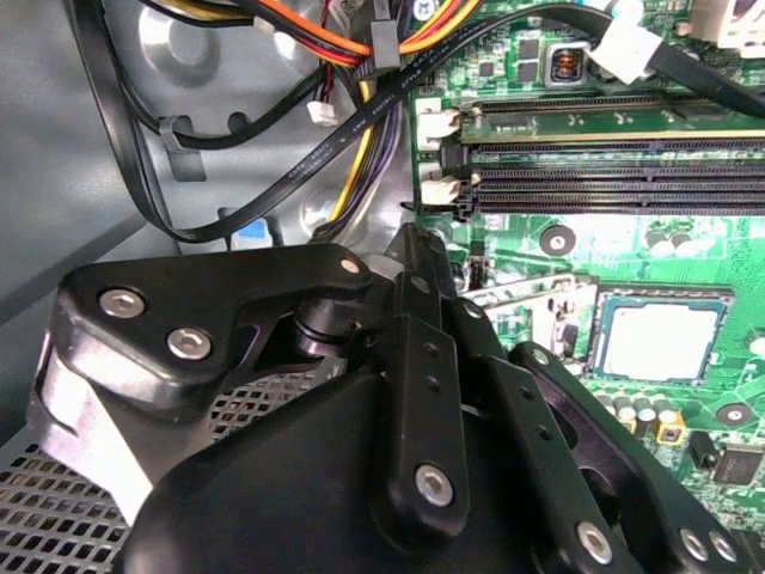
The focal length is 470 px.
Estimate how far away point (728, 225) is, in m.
0.150
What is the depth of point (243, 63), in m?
0.164
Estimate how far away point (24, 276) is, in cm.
14.0
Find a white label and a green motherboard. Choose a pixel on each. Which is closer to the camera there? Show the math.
White label: pixel (625, 50), depth ≈ 11.8 cm
Green motherboard: pixel (599, 221), depth ≈ 15.8 cm
Comparison: 11.8 < 15.8
Closer to the camera: white label
